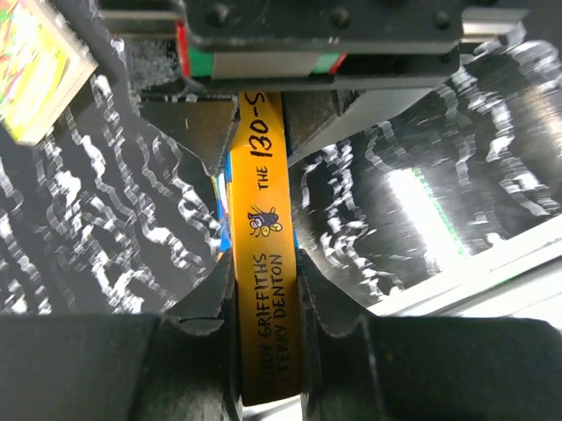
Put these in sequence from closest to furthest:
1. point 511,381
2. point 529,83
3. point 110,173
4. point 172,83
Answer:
point 511,381, point 172,83, point 529,83, point 110,173

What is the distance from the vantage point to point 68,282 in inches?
17.04

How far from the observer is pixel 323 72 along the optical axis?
0.065 metres

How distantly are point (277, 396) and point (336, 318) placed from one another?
39 mm

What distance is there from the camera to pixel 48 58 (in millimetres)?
380

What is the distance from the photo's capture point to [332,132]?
0.334 feet

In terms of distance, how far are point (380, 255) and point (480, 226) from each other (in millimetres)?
91

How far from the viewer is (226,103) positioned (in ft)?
0.237

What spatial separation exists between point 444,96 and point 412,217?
0.369 ft

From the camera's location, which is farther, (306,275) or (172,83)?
(306,275)

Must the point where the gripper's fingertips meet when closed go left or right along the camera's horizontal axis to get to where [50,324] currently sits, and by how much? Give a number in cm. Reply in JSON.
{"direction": "left", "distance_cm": 2.1}

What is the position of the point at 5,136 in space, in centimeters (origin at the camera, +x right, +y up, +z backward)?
(-36.4, 10.2, -44.5)

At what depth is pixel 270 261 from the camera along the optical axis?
104 mm

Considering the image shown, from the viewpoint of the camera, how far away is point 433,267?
316 mm

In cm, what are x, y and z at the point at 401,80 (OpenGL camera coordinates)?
(2.5, 2.8, -7.1)

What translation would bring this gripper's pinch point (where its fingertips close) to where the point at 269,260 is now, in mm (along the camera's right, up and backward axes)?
(-2, 5, 45)

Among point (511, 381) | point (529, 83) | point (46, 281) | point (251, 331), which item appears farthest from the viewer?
point (46, 281)

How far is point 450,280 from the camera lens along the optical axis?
314mm

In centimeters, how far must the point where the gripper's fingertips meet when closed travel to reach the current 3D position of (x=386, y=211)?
20.3

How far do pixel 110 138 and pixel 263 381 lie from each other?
38.8 cm

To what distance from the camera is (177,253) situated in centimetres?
38.7

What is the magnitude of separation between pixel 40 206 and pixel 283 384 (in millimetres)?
463

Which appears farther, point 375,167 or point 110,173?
point 110,173

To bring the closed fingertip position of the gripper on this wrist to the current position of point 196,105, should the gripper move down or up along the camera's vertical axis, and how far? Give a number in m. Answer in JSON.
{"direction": "up", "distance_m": 0.042}

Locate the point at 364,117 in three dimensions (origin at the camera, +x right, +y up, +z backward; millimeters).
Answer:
(22, 26, -91)

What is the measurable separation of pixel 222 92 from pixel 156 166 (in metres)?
0.350

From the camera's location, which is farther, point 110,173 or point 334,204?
point 110,173
